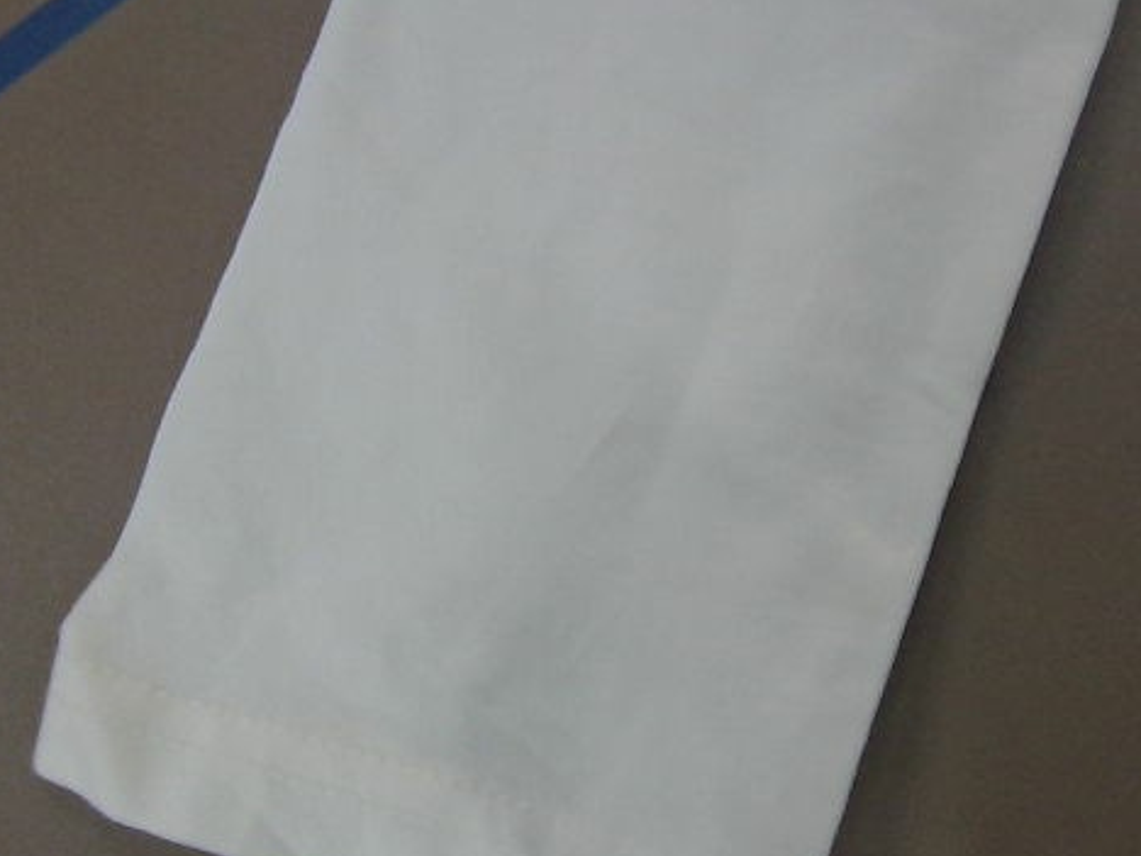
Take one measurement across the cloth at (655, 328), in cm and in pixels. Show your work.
True span ~ 12.0 cm
Edge pixels: (259, 194), (963, 432)
Apparent span = sqrt((963 - 259)**2 + (432 - 194)**2) = 743 px
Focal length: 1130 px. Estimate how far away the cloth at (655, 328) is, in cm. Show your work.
Depth = focal length * true span / apparent span = 1130 * 12.0 / 743 = 18.3 cm
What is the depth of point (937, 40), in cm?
18.2
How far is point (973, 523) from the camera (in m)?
0.17
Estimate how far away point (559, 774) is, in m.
0.16
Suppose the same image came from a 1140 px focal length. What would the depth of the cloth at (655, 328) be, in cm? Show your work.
Depth = focal length * true span / apparent span = 1140 * 12.0 / 743 = 18.4 cm
